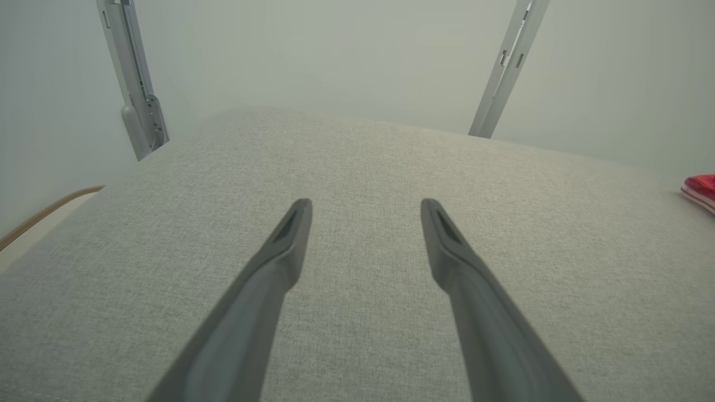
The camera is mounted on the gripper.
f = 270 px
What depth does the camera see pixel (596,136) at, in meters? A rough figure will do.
roughly 0.80 meters
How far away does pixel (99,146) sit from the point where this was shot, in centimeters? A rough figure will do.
roughly 61 centimeters
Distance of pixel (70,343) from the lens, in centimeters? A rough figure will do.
roughly 16 centimeters
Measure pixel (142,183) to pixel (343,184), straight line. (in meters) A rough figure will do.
roughly 0.22 meters
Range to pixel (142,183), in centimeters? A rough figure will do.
roughly 28 centimeters
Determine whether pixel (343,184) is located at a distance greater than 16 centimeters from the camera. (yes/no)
yes
